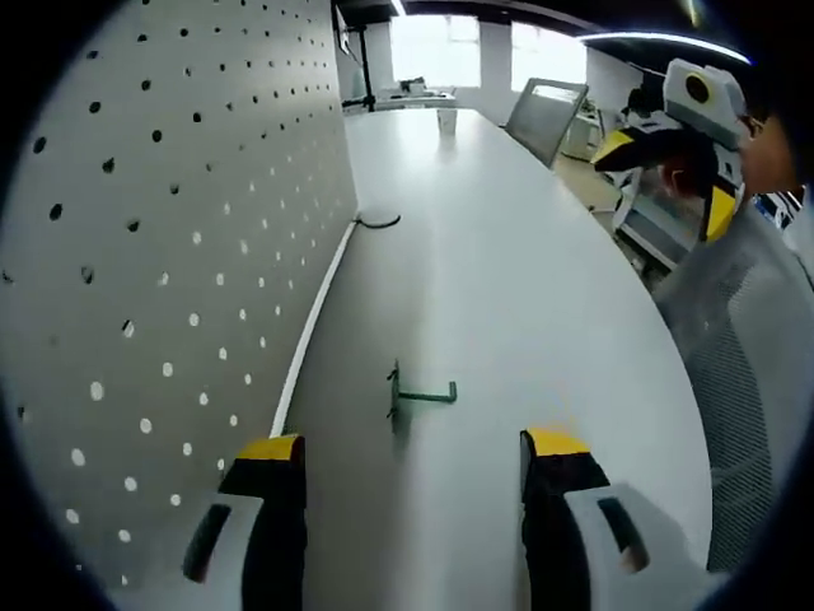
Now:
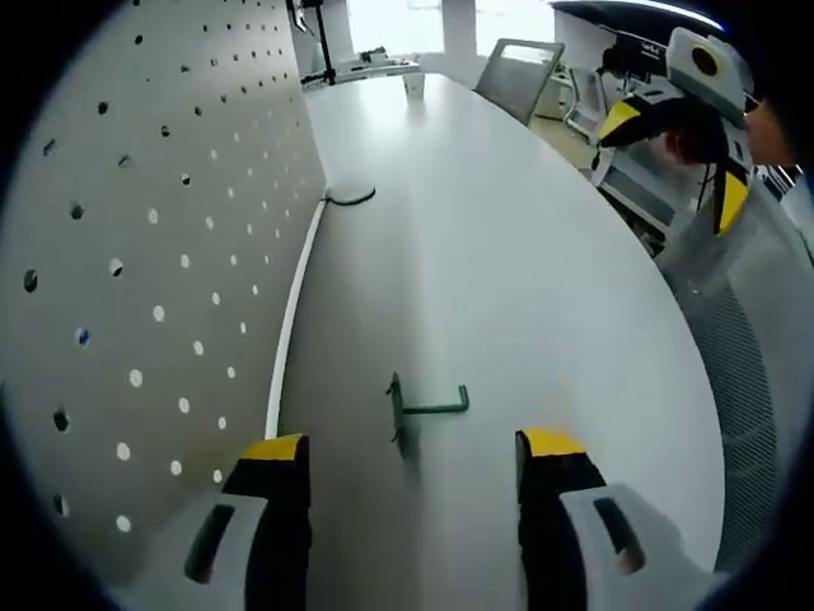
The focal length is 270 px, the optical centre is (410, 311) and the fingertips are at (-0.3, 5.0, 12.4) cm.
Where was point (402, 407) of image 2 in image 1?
[398, 392]
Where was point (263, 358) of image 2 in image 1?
[279, 369]
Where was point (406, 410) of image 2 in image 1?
[401, 395]
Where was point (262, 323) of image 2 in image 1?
[281, 340]
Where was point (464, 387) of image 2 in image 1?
[454, 383]
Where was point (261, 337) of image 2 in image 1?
[278, 352]
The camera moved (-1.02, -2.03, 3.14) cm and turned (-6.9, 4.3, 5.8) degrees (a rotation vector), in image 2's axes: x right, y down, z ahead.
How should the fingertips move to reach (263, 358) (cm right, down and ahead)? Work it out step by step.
In image 1: (279, 369)
Lens distortion: too large to triangulate
Estimated depth ≈ 14.3 cm
Right of the camera ≈ -8.8 cm
Down from the camera ≈ 2.8 cm
Offset = (right, down, depth) - fingertips = (-8.8, 2.8, 14.3) - (-0.3, 5.0, 12.4) = (-8.5, -2.2, 1.9) cm
If I closed now, would that point be between the fingertips? no
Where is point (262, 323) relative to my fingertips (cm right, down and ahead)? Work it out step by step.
In image 1: (281, 340)
Lens distortion: too large to triangulate
Estimated depth ≈ 14.6 cm
Right of the camera ≈ -9.0 cm
Down from the camera ≈ 0.8 cm
Offset = (right, down, depth) - fingertips = (-9.0, 0.8, 14.6) - (-0.3, 5.0, 12.4) = (-8.7, -4.2, 2.2) cm
If I closed now, would that point be between the fingertips? no
